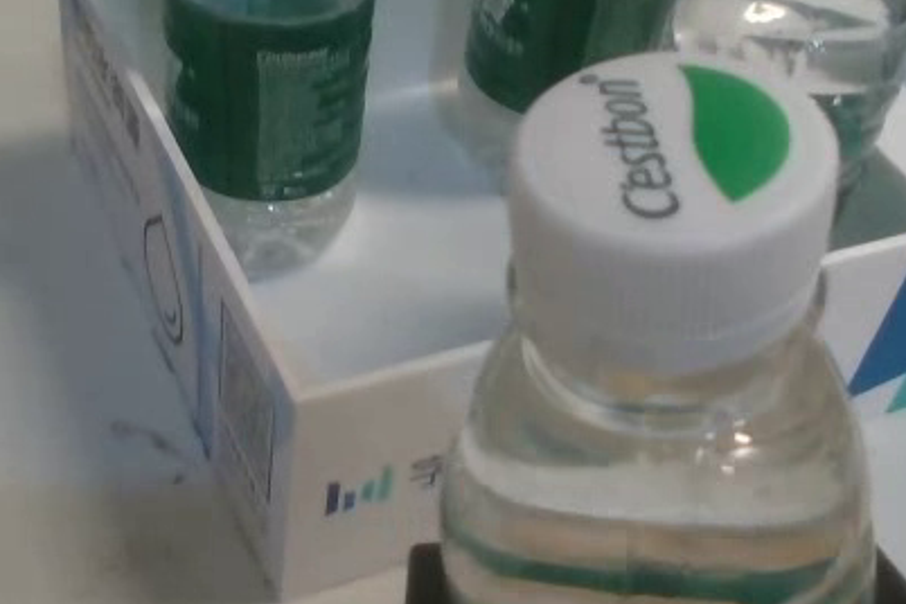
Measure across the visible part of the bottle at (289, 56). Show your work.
True span ≈ 5.4 cm
Endpoints: (170, 56), (366, 56)
Span in the image = 366 − 170 = 196 px
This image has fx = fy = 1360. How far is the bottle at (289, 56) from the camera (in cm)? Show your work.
Distance from the camera = focal length × true span ÷ span in the image = 1360 × 5.4 ÷ 196 = 37.5 cm
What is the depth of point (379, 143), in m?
0.487
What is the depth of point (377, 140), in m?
0.488
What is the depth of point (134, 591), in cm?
35.0
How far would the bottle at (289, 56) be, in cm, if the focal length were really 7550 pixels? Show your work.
Distance from the camera = focal length × true span ÷ span in the image = 7550 × 5.4 ÷ 196 = 208.0 cm
